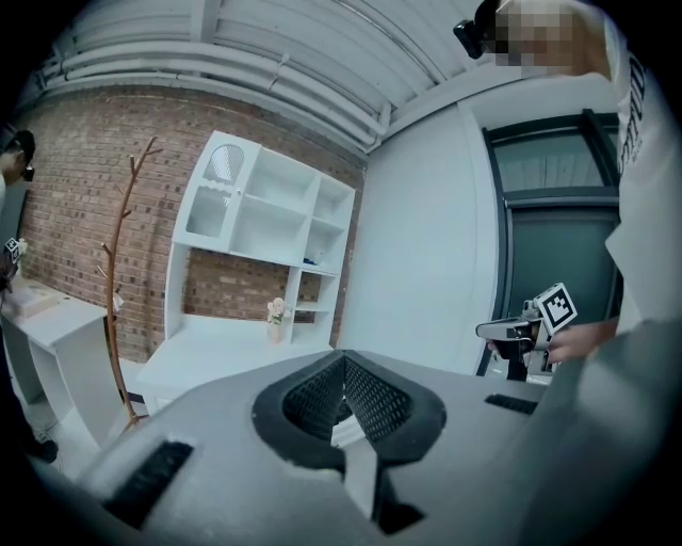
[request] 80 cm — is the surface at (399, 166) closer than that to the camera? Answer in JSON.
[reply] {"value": false}
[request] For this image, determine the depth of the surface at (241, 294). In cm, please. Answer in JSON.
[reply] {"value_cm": 102.3}
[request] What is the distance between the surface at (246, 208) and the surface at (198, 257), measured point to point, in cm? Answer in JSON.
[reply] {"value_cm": 45.8}
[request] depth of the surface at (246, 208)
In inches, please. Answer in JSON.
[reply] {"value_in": 35.7}
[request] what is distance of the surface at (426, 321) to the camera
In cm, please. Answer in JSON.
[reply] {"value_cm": 86.9}
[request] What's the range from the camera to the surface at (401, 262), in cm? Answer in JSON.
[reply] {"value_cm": 109.2}
